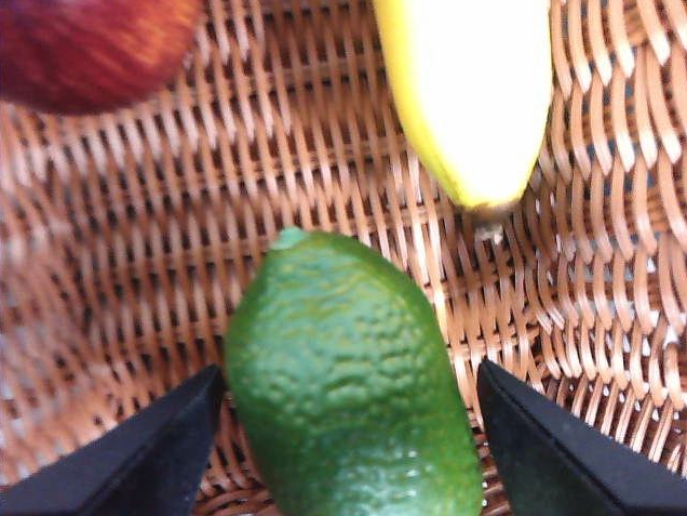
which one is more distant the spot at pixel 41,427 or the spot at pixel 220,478 the spot at pixel 220,478
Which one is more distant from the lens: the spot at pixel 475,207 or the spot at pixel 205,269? the spot at pixel 205,269
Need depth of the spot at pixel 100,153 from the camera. about 14.6 centimetres
